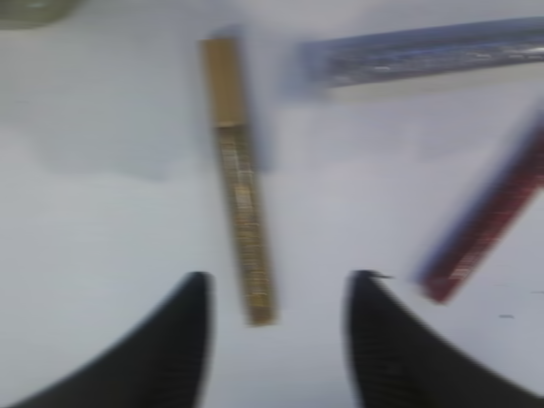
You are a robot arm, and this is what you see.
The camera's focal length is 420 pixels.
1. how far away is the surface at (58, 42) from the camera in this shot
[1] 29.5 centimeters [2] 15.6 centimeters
2
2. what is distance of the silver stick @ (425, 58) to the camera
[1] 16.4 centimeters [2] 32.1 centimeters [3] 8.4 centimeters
1
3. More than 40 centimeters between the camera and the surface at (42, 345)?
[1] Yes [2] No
2
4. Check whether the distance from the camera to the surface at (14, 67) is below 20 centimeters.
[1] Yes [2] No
1
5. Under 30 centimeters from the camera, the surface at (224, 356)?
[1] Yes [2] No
1
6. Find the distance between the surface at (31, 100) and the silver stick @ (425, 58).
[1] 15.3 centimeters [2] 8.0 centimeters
1
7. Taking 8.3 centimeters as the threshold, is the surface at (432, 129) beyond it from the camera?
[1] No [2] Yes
2
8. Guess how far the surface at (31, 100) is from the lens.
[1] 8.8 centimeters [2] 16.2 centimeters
2
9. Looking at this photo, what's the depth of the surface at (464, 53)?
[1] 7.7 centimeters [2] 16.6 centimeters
2
